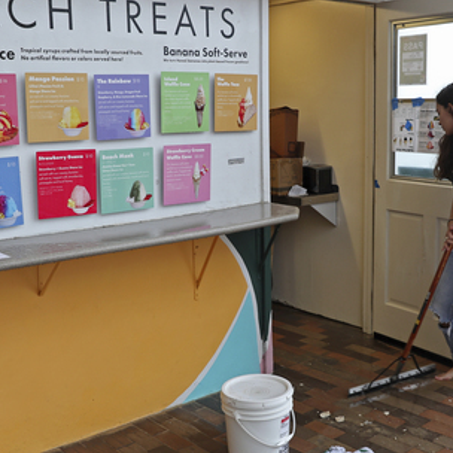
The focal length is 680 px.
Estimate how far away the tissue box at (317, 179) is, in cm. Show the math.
Edge pixels: (302, 183), (336, 184)
Real span ≈ 28.8 cm
Span in pixels = √((336 - 302)² + (184 - 183)²) = 34 px
Depth = focal length · real span / span in pixels = 680 · 28.8 / 34 = 576.0 cm
